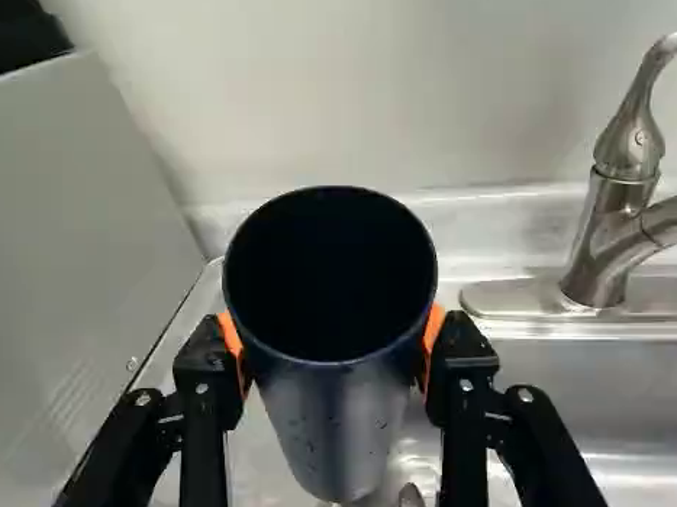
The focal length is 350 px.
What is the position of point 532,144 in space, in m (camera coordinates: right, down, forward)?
(0.222, -0.125, 0.396)

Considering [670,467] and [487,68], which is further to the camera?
[670,467]

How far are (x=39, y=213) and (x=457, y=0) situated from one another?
41.9cm

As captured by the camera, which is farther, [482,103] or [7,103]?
[482,103]

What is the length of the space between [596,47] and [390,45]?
0.647ft

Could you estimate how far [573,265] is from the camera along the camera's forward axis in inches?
14.42

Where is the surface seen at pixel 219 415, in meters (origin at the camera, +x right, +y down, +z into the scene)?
(-0.040, 0.054, 0.119)

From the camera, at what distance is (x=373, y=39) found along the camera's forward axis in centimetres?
35.1

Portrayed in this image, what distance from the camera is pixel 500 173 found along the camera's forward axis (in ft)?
1.394

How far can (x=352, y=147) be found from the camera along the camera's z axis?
43.2 centimetres

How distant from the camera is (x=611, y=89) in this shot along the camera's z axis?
1.146 ft

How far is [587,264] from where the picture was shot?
0.345 metres

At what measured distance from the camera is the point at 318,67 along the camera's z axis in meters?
0.377

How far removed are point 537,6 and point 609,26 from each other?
0.071 metres

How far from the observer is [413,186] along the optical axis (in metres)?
0.454

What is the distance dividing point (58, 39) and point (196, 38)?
13.0 cm

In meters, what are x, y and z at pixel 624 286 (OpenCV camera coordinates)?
(0.282, 0.032, 0.349)

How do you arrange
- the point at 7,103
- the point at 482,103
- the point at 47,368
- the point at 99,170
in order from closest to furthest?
the point at 7,103
the point at 47,368
the point at 99,170
the point at 482,103

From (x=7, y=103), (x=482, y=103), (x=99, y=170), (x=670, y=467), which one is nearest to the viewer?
(x=7, y=103)

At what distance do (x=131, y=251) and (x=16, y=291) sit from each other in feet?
0.387

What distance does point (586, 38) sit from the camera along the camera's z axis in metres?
0.324

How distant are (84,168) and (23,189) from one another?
6.1 cm

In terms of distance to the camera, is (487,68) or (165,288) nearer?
(487,68)
